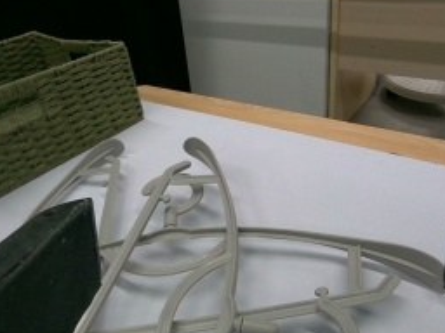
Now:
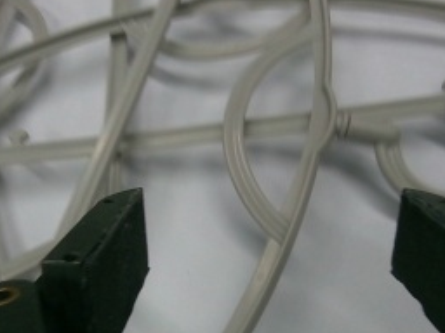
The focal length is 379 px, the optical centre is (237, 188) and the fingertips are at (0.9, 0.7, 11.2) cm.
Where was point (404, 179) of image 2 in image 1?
out of view
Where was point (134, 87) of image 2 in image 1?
[102, 296]
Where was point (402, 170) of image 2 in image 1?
out of view
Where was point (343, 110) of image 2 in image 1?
[244, 312]
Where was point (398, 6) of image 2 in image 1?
[291, 236]
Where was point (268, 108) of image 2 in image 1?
[199, 310]
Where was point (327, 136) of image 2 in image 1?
out of view
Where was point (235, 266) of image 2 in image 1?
out of view
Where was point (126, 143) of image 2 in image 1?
out of view
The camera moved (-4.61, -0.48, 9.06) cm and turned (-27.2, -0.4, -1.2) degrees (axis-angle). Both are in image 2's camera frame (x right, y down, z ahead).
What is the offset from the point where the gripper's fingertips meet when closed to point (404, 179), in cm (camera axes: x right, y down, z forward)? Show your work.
Match in image 1: out of view, so can't triangulate
Depth ≈ 17.8 cm
Right of the camera = (x - centre x) · depth / focal length = (404 - 237) · 17.8 / 379 = 7.8 cm
Down from the camera = (y - centre y) · depth / focal length = (179 - 188) · 17.8 / 379 = -0.4 cm
Offset = (right, down, depth) - fingertips = (7.8, -0.4, 17.8) - (0.9, 0.7, 11.2) = (6.9, -1.1, 6.6) cm
Between the fingers? no
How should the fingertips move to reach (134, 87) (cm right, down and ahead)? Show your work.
Match in image 1: (102, 296)
Lens distortion: small
With the camera's turn undone = (102, 296) rotated by (27.2, 0.4, 1.2) degrees = (107, 109)
Shift in x = 107 - 134 = -27 px
Pixels from centre = 107 - 237 = -130 px
Depth = (focal length · move right - pixels from centre · move ahead) / shift = (379 · (-4.61) - (-130) · 9.06) / (-27) = (-1747.19 - (-1177.8)) / (-27) = -569.39 / (-27) = 21.1 cm
Right of the camera = (x - centre x) · depth / focal length = (134 - 237) · 21.1 / 379 = -5.7 cm
Down from the camera = (y - centre y) · depth / focal length = (87 - 188) · 21.1 / 379 = -5.6 cm
Offset = (right, down, depth) - fingertips = (-5.7, -5.6, 21.1) - (0.9, 0.7, 11.2) = (-6.6, -6.3, 9.9) cm
Between the fingers? no
